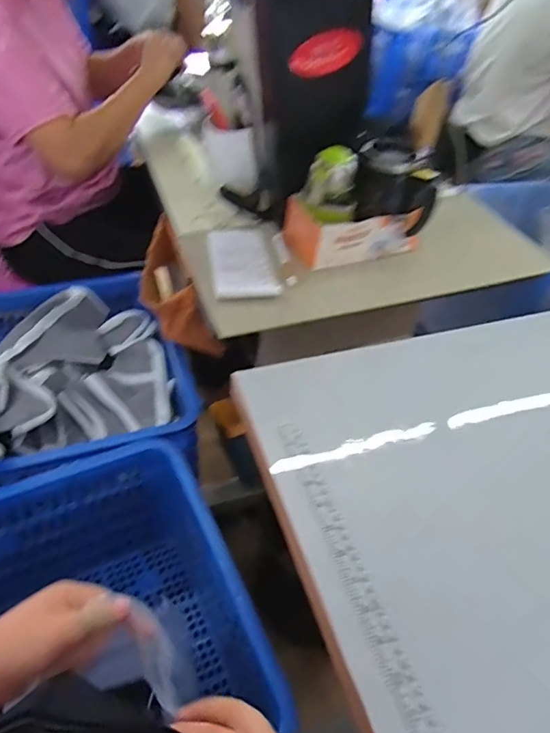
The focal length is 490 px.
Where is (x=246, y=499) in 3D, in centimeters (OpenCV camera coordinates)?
(-7.2, 32.8, 118.0)

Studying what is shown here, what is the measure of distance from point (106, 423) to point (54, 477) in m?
0.19

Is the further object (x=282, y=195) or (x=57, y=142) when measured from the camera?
(x=57, y=142)

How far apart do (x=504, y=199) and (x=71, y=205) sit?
1.09 meters

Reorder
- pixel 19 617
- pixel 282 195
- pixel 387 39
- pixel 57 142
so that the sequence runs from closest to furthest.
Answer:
pixel 19 617 → pixel 282 195 → pixel 57 142 → pixel 387 39

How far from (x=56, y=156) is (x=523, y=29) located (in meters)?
1.33

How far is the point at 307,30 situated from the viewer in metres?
0.58

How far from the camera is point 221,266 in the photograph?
70.3 centimetres

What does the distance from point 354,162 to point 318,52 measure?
0.14 m

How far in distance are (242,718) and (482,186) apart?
1.38 meters

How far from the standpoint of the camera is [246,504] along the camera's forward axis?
46.40 inches

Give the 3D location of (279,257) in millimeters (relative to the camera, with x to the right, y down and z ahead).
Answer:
(5, -160, 728)

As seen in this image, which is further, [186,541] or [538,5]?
[538,5]

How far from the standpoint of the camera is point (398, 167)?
0.69 m

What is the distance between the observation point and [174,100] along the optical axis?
1.02 meters

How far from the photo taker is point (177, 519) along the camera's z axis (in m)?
0.87

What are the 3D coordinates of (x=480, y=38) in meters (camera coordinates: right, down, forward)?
(0.602, -0.965, 1.514)

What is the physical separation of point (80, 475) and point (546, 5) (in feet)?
5.42

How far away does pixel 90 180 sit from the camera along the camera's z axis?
1.03 m

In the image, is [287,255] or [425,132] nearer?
[287,255]

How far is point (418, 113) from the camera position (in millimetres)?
883

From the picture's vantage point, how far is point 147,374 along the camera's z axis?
35.33 inches

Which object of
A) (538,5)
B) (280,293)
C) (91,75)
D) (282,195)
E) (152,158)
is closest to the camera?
(280,293)
